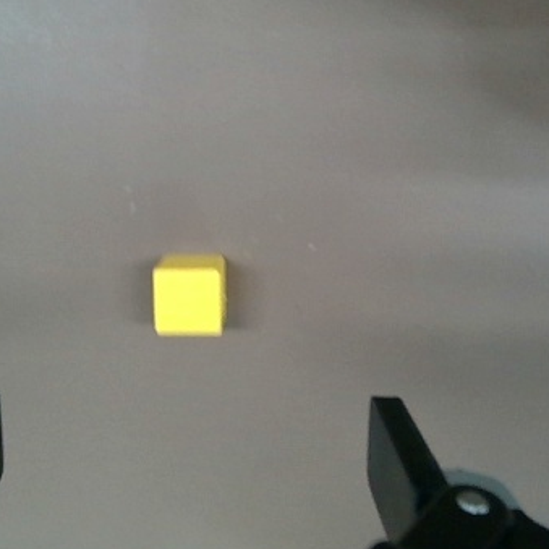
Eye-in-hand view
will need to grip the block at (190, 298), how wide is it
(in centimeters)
~5.3 centimeters.
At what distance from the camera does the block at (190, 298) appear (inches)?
~18.3 inches.
